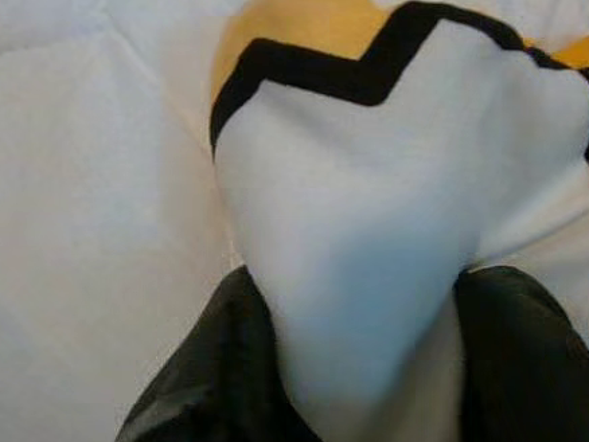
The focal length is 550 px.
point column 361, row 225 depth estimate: 73 millimeters
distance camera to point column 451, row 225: 79 millimeters
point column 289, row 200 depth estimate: 74 millimeters
